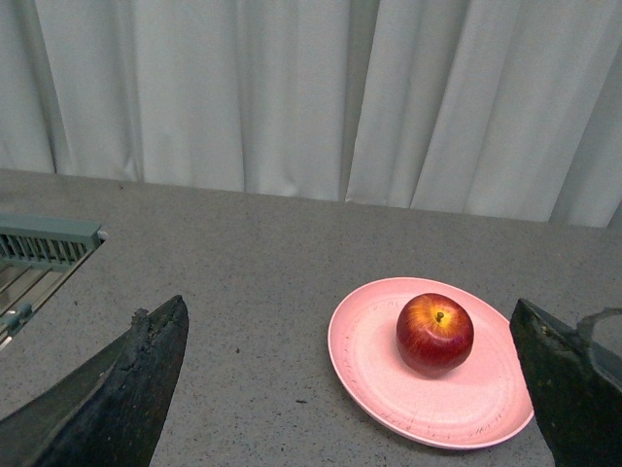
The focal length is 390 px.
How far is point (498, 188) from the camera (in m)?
0.71
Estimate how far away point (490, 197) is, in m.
0.72
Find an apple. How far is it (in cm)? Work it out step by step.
Location: (434, 334)
Endpoints: (404, 306), (461, 363)
Size in pixels = sqrt((461 - 404)**2 + (363 - 306)**2) = 81 px
Actual size ~ 7.8 cm
Depth = focal length * actual size / size in pixels = 390 * 7.8 / 81 = 37.6 cm
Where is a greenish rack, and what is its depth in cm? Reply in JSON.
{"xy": [39, 247], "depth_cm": 65.1}
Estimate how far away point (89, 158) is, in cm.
76.4
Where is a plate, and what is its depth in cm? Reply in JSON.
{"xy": [370, 375], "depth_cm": 41.3}
